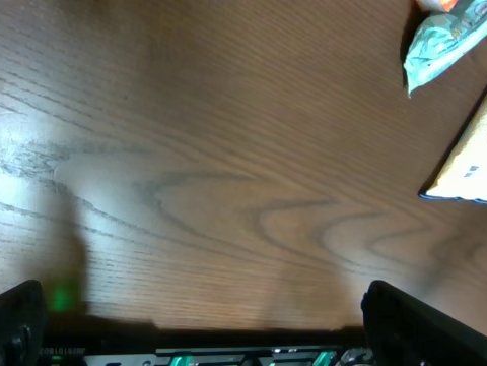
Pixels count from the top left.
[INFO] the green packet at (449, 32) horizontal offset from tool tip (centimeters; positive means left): -20.7
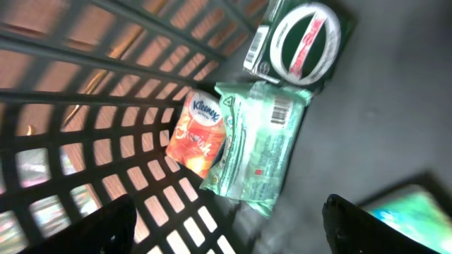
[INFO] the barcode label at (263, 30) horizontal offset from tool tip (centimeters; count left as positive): -2.6
